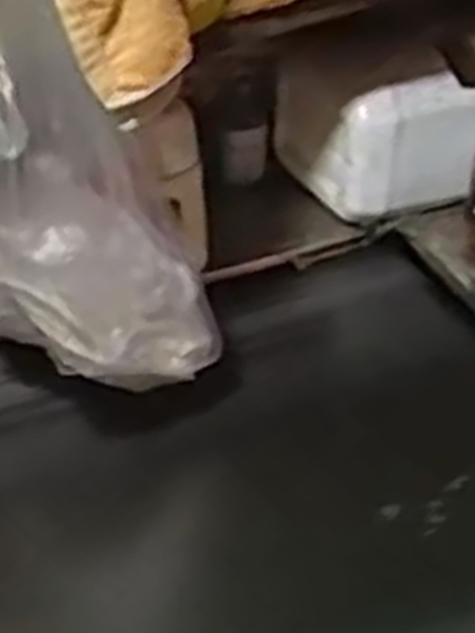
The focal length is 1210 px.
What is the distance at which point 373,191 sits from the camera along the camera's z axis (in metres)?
1.15

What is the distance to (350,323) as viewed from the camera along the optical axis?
116.8cm

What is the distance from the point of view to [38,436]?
1.03m

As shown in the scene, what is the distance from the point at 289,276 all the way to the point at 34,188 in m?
0.32

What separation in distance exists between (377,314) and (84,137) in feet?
1.33

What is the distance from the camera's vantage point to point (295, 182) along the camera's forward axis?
127.2 cm

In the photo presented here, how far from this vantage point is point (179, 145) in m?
1.06

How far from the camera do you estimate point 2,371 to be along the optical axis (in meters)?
1.05

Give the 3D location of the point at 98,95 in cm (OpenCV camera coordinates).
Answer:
(-9.1, -14.2, 80.4)

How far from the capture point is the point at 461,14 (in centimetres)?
115.6

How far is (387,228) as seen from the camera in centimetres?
121.9

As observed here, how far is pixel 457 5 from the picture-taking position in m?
1.14

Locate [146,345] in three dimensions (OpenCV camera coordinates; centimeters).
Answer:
(-7.0, 2.2, 93.2)

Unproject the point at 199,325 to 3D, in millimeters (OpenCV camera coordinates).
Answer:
(-30, 7, 966)
